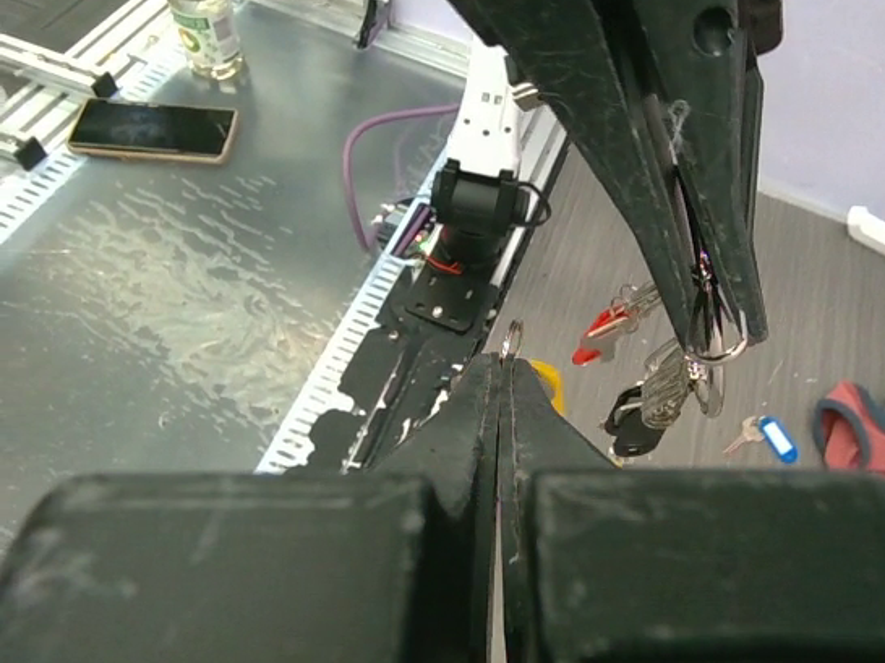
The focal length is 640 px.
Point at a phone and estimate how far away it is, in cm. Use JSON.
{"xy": [154, 130], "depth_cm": 69.7}
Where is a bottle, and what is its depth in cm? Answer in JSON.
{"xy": [198, 4], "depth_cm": 68.1}
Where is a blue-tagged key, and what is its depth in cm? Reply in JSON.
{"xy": [762, 435], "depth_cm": 62.7}
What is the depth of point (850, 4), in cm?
65.7
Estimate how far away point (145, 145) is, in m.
0.686
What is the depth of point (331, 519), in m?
0.033
